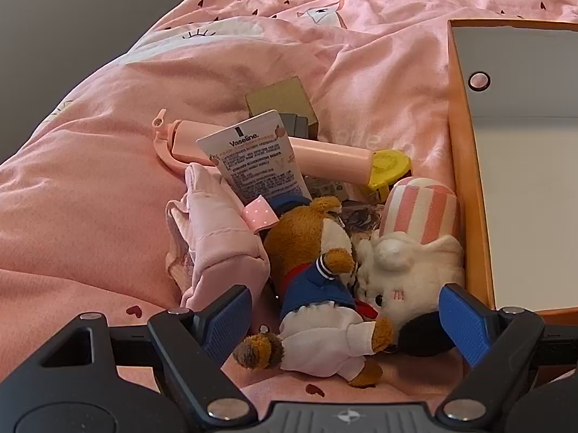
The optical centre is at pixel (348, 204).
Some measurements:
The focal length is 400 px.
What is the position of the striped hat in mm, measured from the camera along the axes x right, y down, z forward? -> (49, 7, 257)
